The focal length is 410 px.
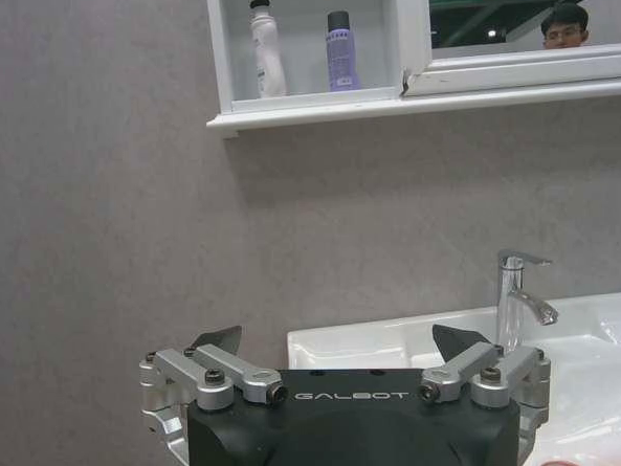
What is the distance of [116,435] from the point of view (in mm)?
810

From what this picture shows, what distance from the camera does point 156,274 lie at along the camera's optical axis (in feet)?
2.524

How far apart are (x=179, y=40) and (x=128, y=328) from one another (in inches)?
20.86

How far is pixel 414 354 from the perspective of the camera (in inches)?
30.01

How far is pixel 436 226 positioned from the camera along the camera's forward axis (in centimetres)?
76.9

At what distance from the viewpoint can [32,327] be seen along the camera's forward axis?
30.72 inches

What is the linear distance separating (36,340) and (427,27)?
2.869 ft

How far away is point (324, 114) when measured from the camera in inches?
24.43

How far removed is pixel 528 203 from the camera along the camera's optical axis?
770mm

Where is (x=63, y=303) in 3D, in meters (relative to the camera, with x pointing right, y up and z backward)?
(-0.460, -0.131, -0.776)

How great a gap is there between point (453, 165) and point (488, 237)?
151 millimetres

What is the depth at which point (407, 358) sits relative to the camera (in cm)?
74.3

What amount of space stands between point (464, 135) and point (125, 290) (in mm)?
686

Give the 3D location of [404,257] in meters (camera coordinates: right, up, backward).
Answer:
(0.178, -0.045, -0.774)

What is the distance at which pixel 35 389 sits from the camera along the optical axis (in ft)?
2.613

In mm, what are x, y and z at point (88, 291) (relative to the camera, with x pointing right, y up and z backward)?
(-411, -109, -773)

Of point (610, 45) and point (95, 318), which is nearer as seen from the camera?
point (610, 45)

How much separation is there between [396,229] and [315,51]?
34.8cm

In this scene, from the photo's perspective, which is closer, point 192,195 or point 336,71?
point 336,71

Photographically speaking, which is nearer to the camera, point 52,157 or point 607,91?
point 607,91

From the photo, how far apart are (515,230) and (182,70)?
0.674 metres
